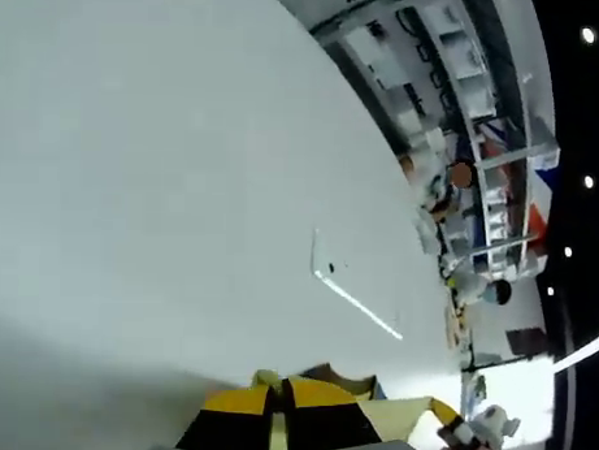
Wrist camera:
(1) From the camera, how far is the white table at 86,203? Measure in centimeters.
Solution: 11.2 centimeters from the camera.
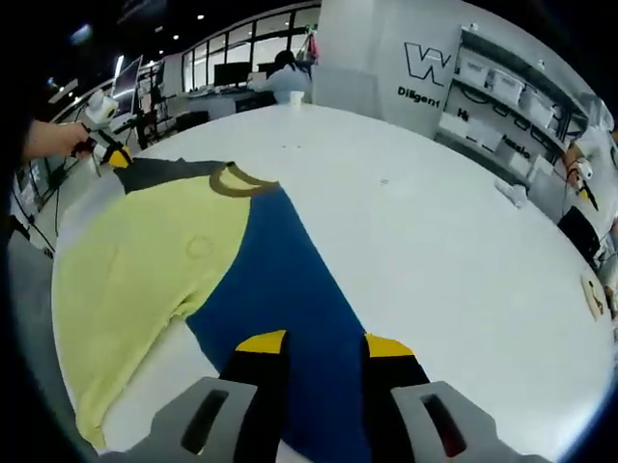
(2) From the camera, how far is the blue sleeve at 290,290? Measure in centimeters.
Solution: 17.5 centimeters from the camera.
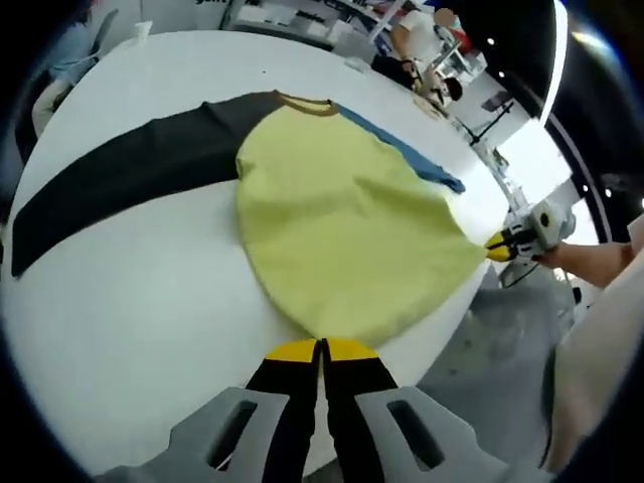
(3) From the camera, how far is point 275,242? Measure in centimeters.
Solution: 17.9 centimeters from the camera.
